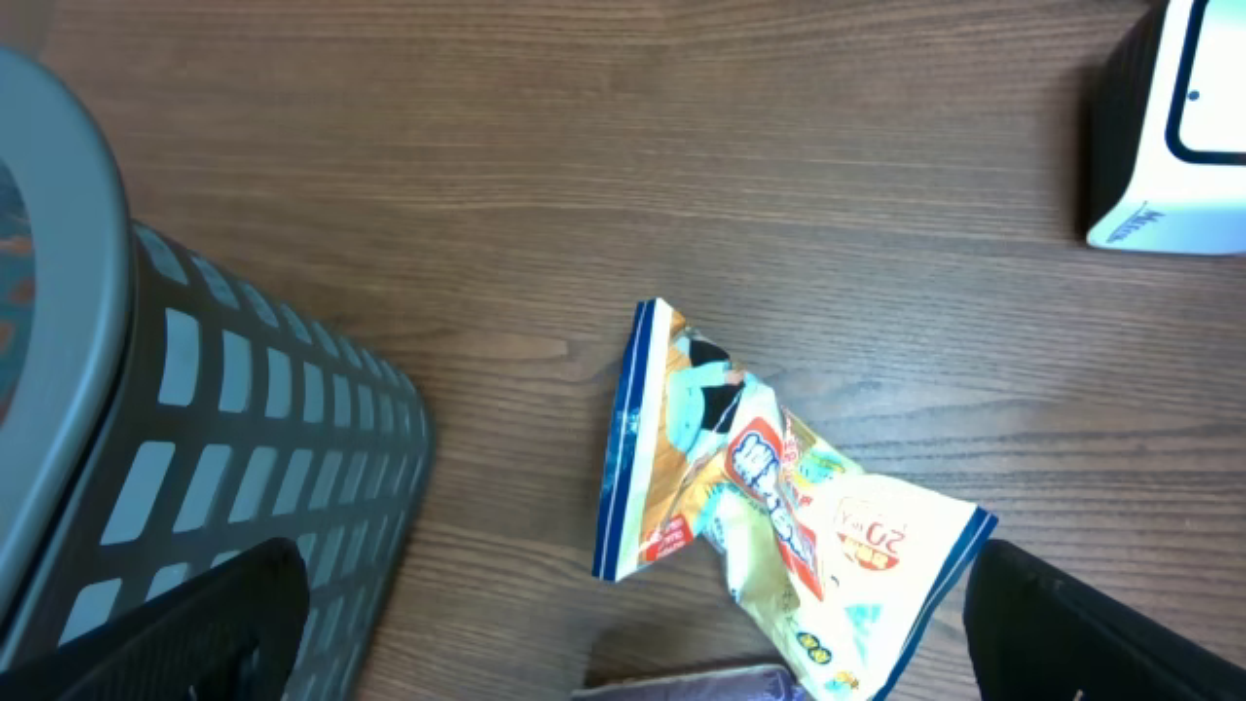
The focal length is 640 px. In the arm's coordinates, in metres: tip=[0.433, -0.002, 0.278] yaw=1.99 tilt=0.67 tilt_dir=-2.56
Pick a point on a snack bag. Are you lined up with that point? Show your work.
Snack bag: pixel (849, 546)
Going straight down, the gripper lands at: (678, 514)
Offset right in the image ≈ 0.084 m
Offset up in the image ≈ -0.016 m
Image right, in the arm's axes = (cos(yaw), sin(yaw)) = (cos(1.99), sin(1.99)) = (-0.407, 0.913)
Image up, in the arm's axes = (-sin(yaw), cos(yaw)) = (-0.913, -0.407)
Move = offset right * image right + offset up * image up = 0.084 * (-0.407, 0.913) + (-0.016) * (-0.913, -0.407) = (-0.020, 0.083) m
New position = tip + move = (0.433, -0.002) + (-0.020, 0.083) = (0.413, 0.081) m
Distance to move = sqrt((-0.020)^2 + 0.083^2) = 0.085 m
Lined up (within 0.02 m)? 0.085 >= 0.02, so no
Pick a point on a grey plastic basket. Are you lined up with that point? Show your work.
Grey plastic basket: pixel (215, 431)
Going straight down, the gripper lands at: (678, 514)
Offset right in the image ≈ -0.130 m
Offset up in the image ≈ 0.027 m
Image right, in the arm's axes = (cos(yaw), sin(yaw)) = (cos(1.99), sin(1.99)) = (-0.407, 0.913)
Image up, in the arm's axes = (-sin(yaw), cos(yaw)) = (-0.913, -0.407)
Move = offset right * image right + offset up * image up = -0.130 * (-0.407, 0.913) + 0.027 * (-0.913, -0.407) = (0.028, -0.130) m
New position = tip + move = (0.433, -0.002) + (0.028, -0.130) = (0.461, -0.132) m
Distance to move = sqrt(0.028^2 + (-0.130)^2) = 0.133 m
Lined up (within 0.02 m)? 0.133 >= 0.02, so no
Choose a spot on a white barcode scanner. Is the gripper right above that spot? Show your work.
White barcode scanner: pixel (1171, 100)
Going straight down, the gripper lands at: (678, 514)
Offset right in the image ≈ 0.236 m
Offset up in the image ≈ 0.194 m
Image right, in the arm's axes = (cos(yaw), sin(yaw)) = (cos(1.99), sin(1.99)) = (-0.407, 0.913)
Image up, in the arm's axes = (-sin(yaw), cos(yaw)) = (-0.913, -0.407)
Move = offset right * image right + offset up * image up = 0.236 * (-0.407, 0.913) + 0.194 * (-0.913, -0.407) = (-0.273, 0.137) m
New position = tip + move = (0.433, -0.002) + (-0.273, 0.137) = (0.160, 0.135) m
Distance to move = sqrt((-0.273)^2 + 0.137^2) = 0.305 m
Lined up (within 0.02 m)? 0.305 >= 0.02, so no
